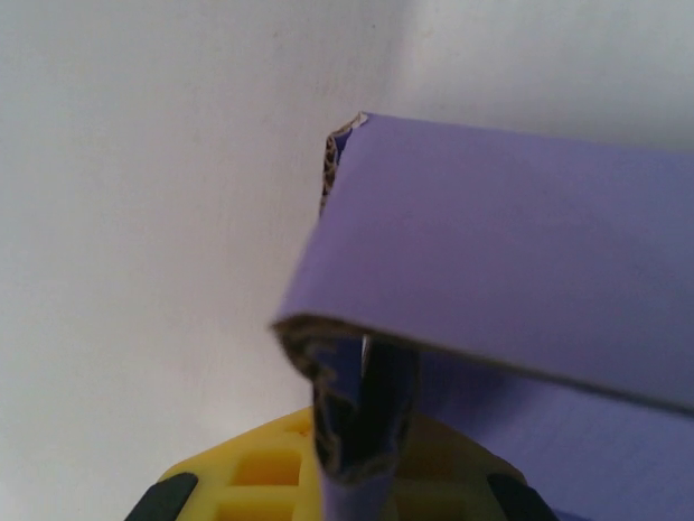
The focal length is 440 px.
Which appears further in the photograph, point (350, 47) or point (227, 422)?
point (227, 422)

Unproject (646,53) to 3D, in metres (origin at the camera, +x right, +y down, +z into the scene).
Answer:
(0.042, -0.029, 0.062)

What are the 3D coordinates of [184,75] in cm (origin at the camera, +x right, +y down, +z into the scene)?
(-3.2, -3.7, 8.6)

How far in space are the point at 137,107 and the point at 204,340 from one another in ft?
0.214

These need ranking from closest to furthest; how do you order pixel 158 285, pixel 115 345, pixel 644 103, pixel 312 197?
1. pixel 644 103
2. pixel 312 197
3. pixel 158 285
4. pixel 115 345

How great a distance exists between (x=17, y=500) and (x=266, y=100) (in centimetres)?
32.2

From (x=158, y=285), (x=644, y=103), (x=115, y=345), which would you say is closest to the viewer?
(x=644, y=103)

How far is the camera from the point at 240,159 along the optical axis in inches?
3.62

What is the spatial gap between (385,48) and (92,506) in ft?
0.892

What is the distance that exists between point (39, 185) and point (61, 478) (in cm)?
18.5

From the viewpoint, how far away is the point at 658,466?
0.097 meters

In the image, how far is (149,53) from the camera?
8.6 cm

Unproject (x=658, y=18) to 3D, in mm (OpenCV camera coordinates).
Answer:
(42, -33, 60)

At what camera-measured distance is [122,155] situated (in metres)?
0.101

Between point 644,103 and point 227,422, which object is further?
point 227,422

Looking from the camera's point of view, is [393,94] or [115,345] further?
[115,345]

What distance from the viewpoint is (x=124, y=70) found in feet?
0.294

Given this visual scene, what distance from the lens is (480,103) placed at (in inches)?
2.83

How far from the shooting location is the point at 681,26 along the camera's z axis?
2.34 inches

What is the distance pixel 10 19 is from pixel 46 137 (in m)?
0.025

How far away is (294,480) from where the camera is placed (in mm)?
72

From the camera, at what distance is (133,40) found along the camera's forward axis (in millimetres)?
86
